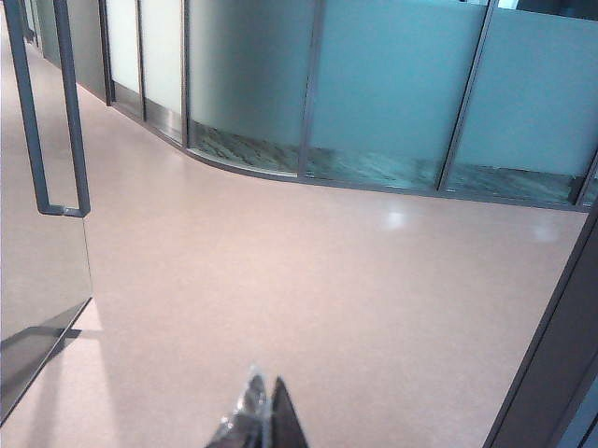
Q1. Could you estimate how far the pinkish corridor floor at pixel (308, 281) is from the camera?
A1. Around 172 centimeters

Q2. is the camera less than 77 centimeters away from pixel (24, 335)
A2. No

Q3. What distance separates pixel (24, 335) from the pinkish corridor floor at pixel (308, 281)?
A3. Around 96 centimeters

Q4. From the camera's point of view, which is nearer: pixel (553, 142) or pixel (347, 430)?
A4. Pixel (347, 430)

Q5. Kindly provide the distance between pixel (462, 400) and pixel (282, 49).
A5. Around 204 centimeters

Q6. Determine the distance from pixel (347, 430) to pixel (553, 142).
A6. Around 240 centimeters

